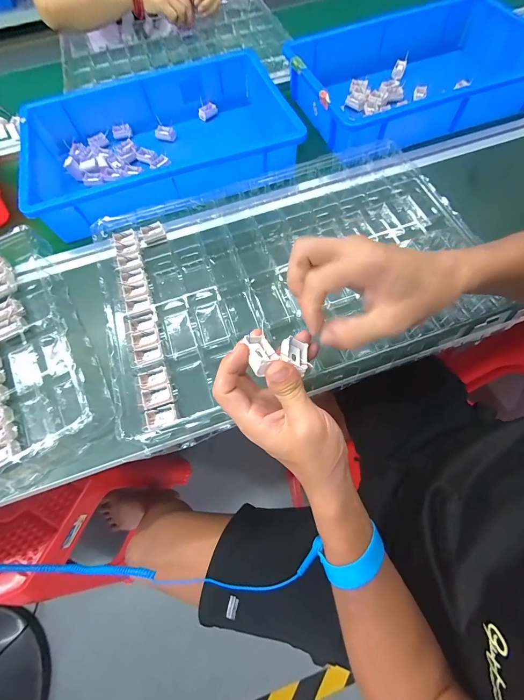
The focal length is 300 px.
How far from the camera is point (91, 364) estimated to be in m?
0.379

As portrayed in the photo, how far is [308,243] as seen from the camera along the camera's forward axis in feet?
0.758

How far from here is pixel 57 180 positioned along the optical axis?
0.530 meters

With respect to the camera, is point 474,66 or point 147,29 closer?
point 474,66

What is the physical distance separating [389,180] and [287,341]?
1.307ft

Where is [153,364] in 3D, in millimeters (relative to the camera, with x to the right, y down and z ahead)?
(-132, 17, 368)

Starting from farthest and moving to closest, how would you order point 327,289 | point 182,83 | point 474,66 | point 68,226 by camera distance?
1. point 474,66
2. point 182,83
3. point 68,226
4. point 327,289

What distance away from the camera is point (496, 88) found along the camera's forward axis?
0.492m

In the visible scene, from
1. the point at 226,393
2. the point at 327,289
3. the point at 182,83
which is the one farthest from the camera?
the point at 182,83

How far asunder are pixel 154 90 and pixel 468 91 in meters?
0.543

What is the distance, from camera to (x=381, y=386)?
1.624 feet

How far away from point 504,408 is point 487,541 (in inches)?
39.83

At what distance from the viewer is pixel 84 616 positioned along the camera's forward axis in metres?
0.945

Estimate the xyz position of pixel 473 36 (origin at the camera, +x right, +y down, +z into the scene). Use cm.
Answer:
(44.0, -65.0, 63.2)

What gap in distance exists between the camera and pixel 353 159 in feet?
1.648

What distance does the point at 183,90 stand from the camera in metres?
0.593

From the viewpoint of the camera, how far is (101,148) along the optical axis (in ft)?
1.906

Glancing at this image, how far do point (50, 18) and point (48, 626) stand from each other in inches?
61.31

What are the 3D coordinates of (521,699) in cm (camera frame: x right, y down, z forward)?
(15.7, 21.1, 18.4)

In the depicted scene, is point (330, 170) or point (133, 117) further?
point (133, 117)

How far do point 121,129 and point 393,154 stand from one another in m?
0.521

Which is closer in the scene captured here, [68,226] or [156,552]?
[156,552]

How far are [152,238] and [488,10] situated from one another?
80.0 cm
